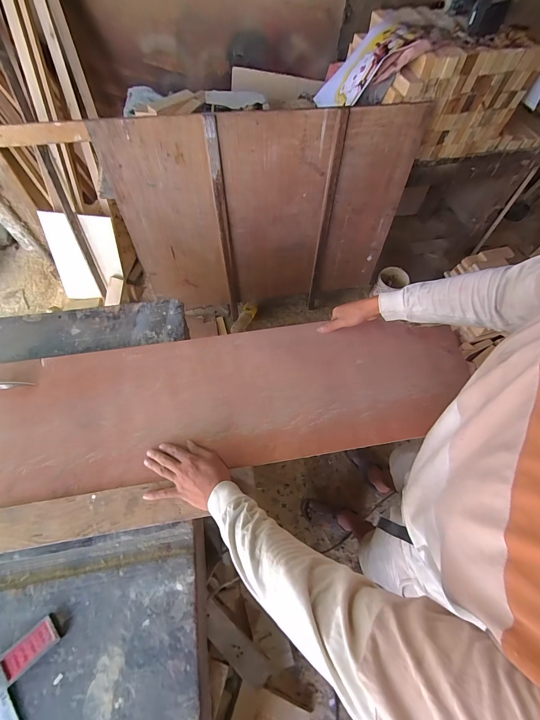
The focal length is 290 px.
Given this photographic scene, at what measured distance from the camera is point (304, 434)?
0.609m

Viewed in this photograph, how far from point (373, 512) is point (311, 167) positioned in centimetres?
155.9

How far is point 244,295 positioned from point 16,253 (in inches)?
65.38

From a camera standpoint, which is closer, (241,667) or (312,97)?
(241,667)

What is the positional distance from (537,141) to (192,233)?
1662 mm

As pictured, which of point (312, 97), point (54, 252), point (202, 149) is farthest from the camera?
point (54, 252)

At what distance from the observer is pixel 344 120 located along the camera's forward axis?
104.3cm

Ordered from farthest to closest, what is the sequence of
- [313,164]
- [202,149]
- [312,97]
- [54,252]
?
[54,252] → [312,97] → [313,164] → [202,149]

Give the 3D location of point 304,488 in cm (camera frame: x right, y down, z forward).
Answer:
(17.1, 62.8, 141.1)

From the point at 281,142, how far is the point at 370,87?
1.192 feet

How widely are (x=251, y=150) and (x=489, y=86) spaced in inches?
36.52

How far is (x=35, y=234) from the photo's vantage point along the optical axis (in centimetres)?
176.1

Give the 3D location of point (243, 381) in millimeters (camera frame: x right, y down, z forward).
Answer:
(-59, 48, 651)

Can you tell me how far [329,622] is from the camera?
0.271m

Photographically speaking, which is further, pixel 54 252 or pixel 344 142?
pixel 54 252

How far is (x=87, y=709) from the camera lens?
17.06 inches

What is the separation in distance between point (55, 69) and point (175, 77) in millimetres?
534

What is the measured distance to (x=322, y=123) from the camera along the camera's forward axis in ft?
3.411

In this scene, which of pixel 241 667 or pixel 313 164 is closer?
pixel 241 667

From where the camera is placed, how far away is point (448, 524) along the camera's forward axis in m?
0.261

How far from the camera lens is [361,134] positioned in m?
1.090

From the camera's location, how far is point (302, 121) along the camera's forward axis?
103.0 centimetres

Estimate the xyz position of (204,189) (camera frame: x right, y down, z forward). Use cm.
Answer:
(-26.4, -68.9, 117.0)
